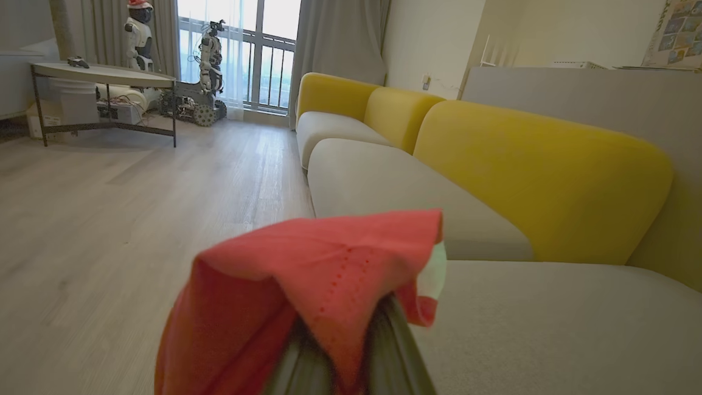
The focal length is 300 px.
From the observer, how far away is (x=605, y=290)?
631 mm

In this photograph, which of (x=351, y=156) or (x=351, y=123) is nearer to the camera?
(x=351, y=156)

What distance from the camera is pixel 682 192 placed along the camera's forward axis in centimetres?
82.1

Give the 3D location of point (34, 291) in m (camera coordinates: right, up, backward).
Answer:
(-0.872, -0.259, -0.793)

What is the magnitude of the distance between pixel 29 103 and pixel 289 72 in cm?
248.6

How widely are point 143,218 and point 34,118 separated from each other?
51.58 inches

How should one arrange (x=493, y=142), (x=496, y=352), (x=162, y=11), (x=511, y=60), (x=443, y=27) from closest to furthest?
(x=496, y=352), (x=493, y=142), (x=511, y=60), (x=443, y=27), (x=162, y=11)

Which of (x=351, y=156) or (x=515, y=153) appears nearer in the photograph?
(x=515, y=153)

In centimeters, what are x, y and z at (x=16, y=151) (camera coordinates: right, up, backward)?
(-192.3, 26.6, -163.8)

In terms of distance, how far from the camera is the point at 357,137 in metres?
1.848

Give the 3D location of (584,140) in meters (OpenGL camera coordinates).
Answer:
(0.667, 0.163, -0.856)

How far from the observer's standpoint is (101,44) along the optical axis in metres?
2.812

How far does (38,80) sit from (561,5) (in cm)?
305.0

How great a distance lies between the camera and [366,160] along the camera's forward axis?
50.42 inches

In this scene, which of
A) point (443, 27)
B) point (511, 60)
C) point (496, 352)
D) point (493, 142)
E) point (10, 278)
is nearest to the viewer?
point (496, 352)

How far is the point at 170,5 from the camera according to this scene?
2933mm

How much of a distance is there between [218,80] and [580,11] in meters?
3.044

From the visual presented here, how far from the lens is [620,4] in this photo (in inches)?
53.32

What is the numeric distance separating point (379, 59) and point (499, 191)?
2.856 meters

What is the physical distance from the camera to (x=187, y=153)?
2134mm

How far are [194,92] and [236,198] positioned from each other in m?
2.066

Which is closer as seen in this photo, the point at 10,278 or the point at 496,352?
the point at 496,352

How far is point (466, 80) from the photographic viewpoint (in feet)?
6.493
